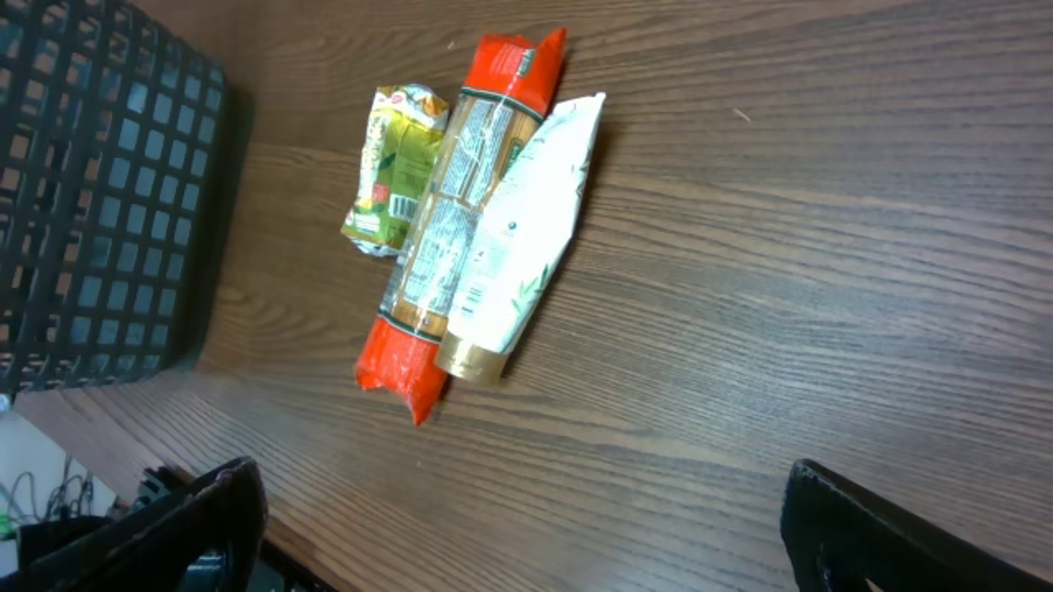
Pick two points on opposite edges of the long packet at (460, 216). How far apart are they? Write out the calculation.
Actual size: about 27.4 cm
Edges: (393, 392), (527, 42)
Size in pixels = sqrt((527 - 393)^2 + (392 - 42)^2) = 375 px
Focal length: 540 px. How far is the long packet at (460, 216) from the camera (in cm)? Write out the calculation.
Distance from the camera = focal length * actual size / size in pixels = 540 * 27.4 / 375 = 39.5 cm
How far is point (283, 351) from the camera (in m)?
0.516
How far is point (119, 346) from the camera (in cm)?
50.1
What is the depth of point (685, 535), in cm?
31.8
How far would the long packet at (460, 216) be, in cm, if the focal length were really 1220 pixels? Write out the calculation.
Distance from the camera = focal length * actual size / size in pixels = 1220 * 27.4 / 375 = 89.1 cm
